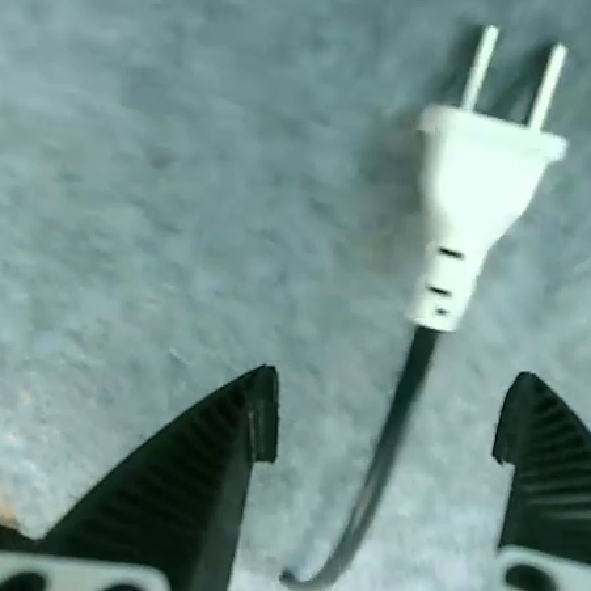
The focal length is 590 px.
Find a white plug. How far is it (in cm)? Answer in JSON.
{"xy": [485, 161], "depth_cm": 10.5}
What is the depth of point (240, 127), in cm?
11.3
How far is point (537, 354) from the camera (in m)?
0.135
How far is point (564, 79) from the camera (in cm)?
10.5
